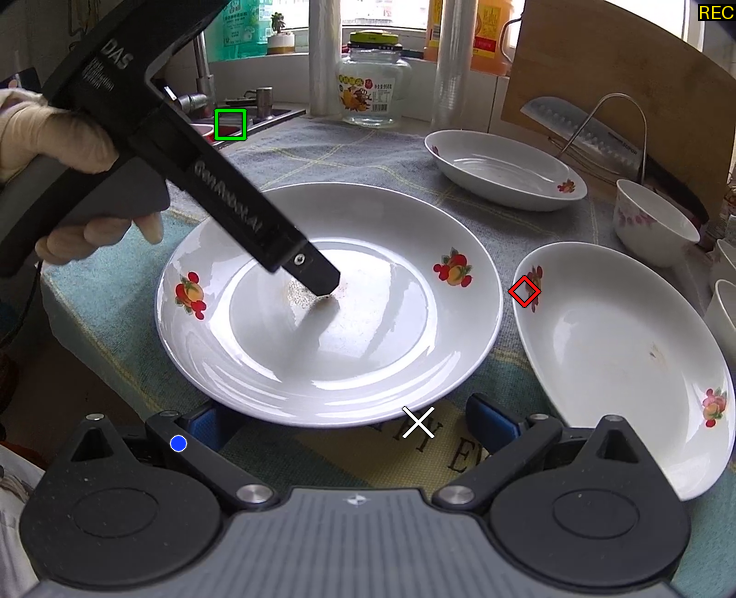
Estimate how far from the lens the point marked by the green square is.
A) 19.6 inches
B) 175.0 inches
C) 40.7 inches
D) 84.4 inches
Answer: A
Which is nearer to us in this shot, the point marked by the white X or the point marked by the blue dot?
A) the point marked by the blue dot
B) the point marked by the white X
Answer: A
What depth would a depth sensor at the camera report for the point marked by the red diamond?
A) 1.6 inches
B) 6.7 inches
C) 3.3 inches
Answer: B
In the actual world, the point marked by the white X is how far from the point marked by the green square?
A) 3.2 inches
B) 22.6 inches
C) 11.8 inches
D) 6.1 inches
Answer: B
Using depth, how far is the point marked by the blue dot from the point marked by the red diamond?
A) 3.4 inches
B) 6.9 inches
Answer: B
